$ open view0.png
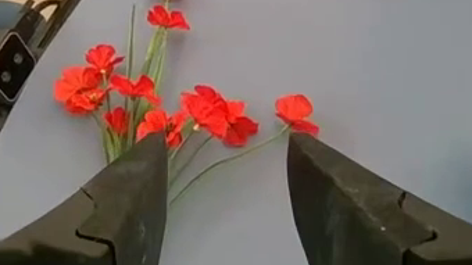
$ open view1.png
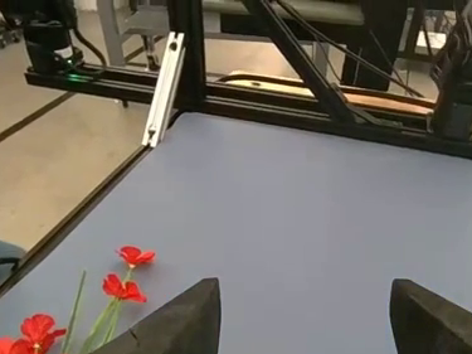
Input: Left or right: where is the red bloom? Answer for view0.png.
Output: Left
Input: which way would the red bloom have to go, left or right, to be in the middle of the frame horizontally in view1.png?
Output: Right
